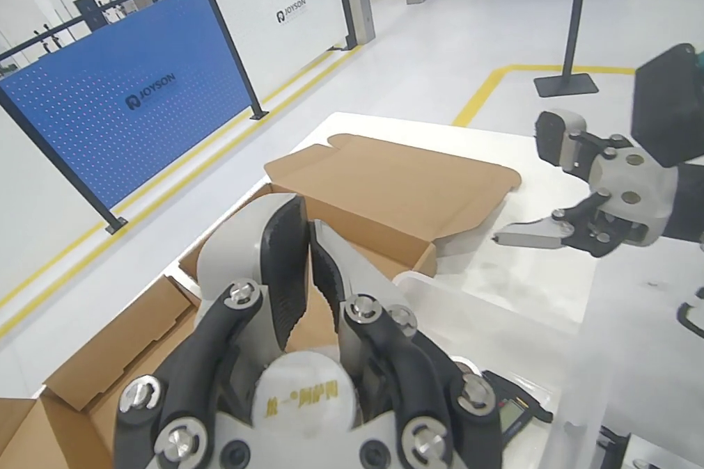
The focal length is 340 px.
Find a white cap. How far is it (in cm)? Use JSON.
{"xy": [303, 396], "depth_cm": 8.9}
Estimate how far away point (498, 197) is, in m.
0.47
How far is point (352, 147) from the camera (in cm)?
71.5
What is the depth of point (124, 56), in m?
2.04
